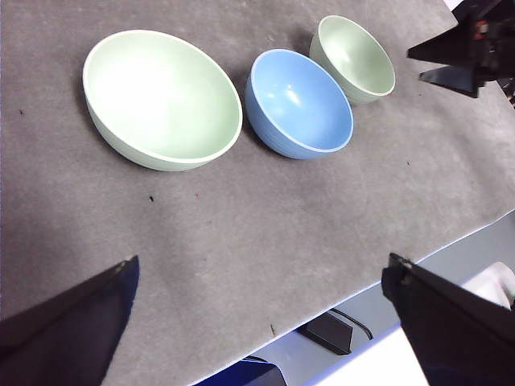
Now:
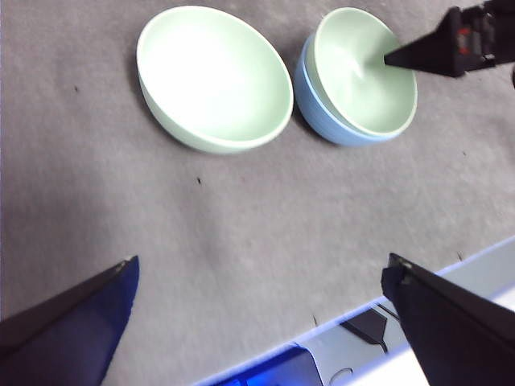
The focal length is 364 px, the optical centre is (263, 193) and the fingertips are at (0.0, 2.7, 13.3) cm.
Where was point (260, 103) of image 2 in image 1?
[209, 121]
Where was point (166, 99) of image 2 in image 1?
[115, 120]
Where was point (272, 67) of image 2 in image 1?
[220, 87]
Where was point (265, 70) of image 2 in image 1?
[213, 89]
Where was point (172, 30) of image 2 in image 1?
[120, 53]
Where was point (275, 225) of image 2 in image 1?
[230, 239]
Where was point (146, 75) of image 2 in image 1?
[93, 97]
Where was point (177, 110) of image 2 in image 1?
[127, 130]
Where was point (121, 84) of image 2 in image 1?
[69, 106]
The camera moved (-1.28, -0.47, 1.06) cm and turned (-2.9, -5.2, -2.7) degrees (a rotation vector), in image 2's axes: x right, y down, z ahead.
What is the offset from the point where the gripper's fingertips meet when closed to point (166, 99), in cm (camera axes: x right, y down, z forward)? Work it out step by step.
Match in image 1: (115, 120)
Lens distortion: small
With the camera's turn undone = (115, 120) rotated by (2.9, 5.2, 2.7) degrees = (155, 97)
Shift in x = 155 − 166 = -11 px
Pixels from centre = 155 − 263 = -108 px
Depth = (focal length × move right − pixels from centre × move ahead) / shift = (364 × (-1.28) − (-108) × 1.06) / (-11) = (-465.92 − (-114.48)) / (-11) = -351.44 / (-11) = 31.9 cm
Right of the camera = (x − centre x) × depth / focal length = (166 − 263) × 31.9 / 364 = -8.5 cm
Down from the camera = (y − centre y) × depth / focal length = (99 − 193) × 31.9 / 364 = -8.2 cm
From the fingertips = (right, down, depth) − fingertips = (-8.5, -8.2, 31.9) − (0.0, 2.7, 13.3) = (-8.5, -10.9, 18.6) cm
If I closed now, would that point be between the fingertips? no
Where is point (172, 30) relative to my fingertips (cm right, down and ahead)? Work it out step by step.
Match in image 1: (120, 53)
Lens distortion: small
With the camera's turn undone = (120, 53) rotated by (2.9, 5.2, 2.7) degrees = (161, 30)
Shift in x = 161 − 172 = -11 px
Pixels from centre = 161 − 263 = -102 px
Depth = (focal length × move right − pixels from centre × move ahead) / shift = (364 × (-1.28) − (-102) × 1.06) / (-11) = (-465.92 − (-108.12)) / (-11) = -357.8 / (-11) = 32.5 cm
Right of the camera ≈ -8.0 cm
Down from the camera ≈ -14.4 cm
From the fingertips = (right, down, depth) − fingertips = (-8.0, -14.4, 32.5) − (0.0, 2.7, 13.3) = (-8.0, -17.1, 19.2) cm
If I closed now, would that point be between the fingertips? no
